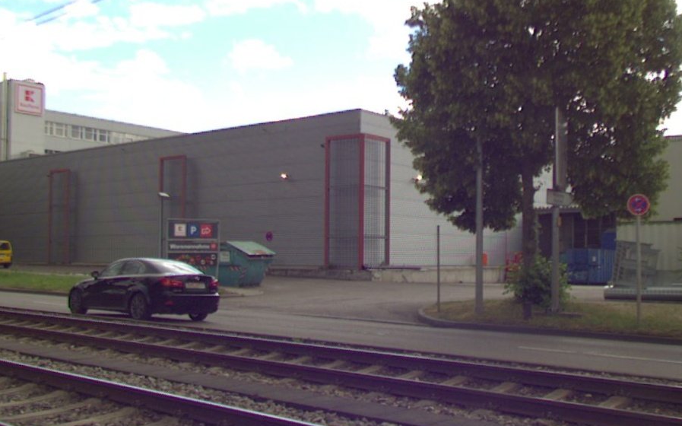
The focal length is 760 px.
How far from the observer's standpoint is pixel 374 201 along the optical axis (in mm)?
43486

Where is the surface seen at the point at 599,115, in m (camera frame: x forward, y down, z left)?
(17.11, -2.14, -5.85)

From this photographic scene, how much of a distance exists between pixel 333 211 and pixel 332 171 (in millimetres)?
2246

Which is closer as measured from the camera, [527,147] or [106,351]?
[106,351]

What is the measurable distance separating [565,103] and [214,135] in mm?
35745

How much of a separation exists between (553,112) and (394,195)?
2843 centimetres

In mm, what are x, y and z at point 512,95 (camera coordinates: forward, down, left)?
(16942, -2547, -3833)

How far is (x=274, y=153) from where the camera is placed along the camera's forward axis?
4749 centimetres

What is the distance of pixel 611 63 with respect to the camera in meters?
17.9

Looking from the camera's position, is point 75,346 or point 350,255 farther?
point 350,255

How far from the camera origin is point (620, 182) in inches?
730

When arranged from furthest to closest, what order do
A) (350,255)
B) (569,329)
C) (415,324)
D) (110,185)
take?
(110,185)
(350,255)
(415,324)
(569,329)

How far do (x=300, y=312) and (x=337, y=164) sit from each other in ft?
73.3

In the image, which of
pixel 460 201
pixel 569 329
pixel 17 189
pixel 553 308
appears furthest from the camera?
pixel 17 189

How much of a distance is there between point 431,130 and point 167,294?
318 inches

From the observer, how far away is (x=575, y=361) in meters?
10.4

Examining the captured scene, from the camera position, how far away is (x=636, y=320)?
15.7 meters

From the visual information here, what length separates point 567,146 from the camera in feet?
59.9

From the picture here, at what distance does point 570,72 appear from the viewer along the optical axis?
16.7m

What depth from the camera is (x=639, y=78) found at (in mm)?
17998

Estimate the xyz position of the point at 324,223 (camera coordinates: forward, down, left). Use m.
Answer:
(43.82, 0.57, 0.93)

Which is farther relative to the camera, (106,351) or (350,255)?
(350,255)

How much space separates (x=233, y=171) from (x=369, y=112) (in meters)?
11.0
